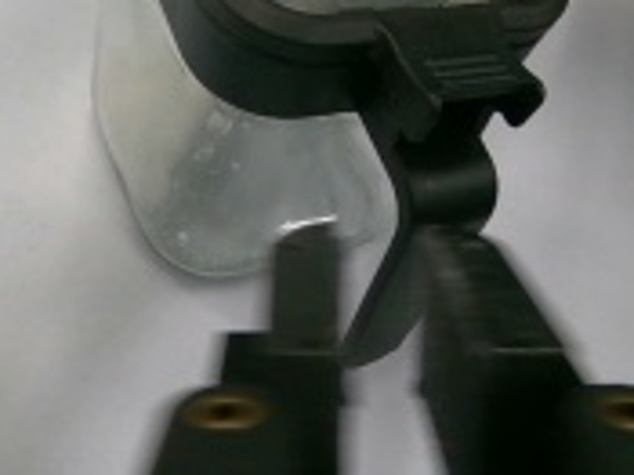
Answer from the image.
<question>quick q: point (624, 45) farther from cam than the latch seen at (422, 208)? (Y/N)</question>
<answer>Y</answer>
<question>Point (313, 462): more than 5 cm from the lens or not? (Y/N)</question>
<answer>Y</answer>
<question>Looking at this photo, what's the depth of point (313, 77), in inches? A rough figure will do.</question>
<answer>5 in</answer>
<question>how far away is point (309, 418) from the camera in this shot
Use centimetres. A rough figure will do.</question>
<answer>8 cm</answer>
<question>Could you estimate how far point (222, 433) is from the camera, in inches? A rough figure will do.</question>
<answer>3 in</answer>
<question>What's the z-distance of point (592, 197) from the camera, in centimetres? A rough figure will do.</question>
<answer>25 cm</answer>
